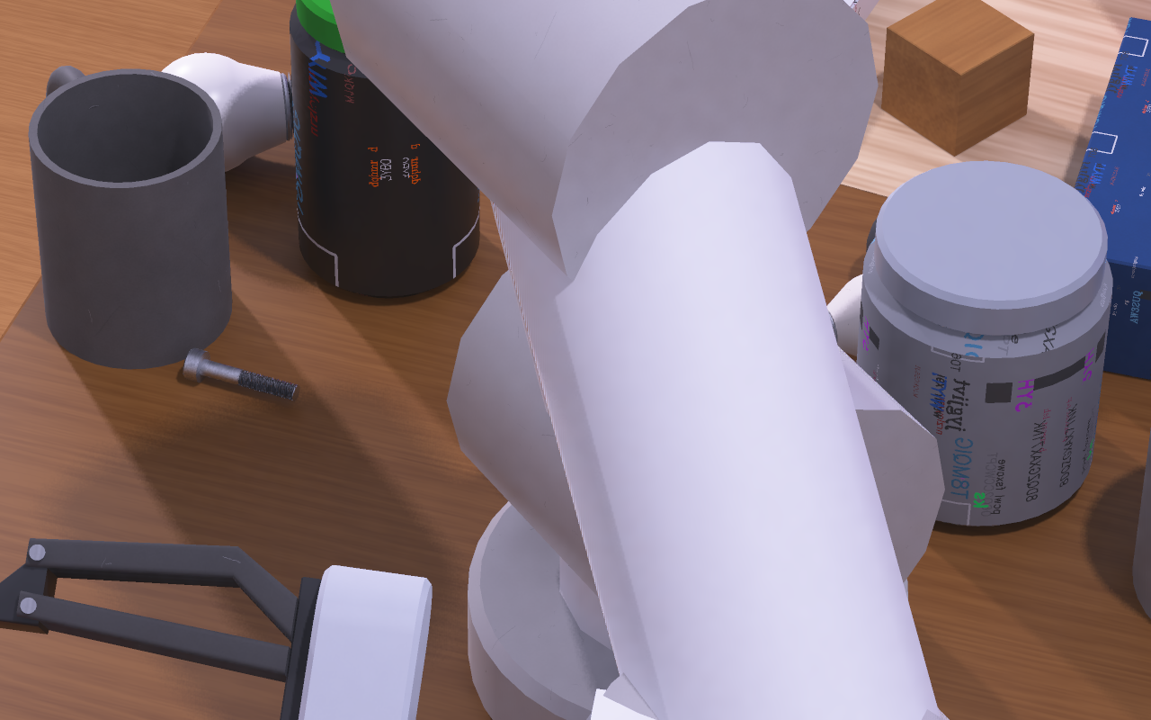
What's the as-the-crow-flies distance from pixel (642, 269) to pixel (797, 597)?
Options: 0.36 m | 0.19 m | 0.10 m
0.10 m
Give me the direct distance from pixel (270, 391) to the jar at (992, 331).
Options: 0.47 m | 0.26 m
0.26 m
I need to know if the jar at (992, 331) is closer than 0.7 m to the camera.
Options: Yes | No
No
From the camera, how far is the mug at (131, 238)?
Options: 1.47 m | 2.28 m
1.47 m
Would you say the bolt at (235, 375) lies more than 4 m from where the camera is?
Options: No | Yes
No
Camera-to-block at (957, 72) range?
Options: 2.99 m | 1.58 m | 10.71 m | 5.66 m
1.58 m
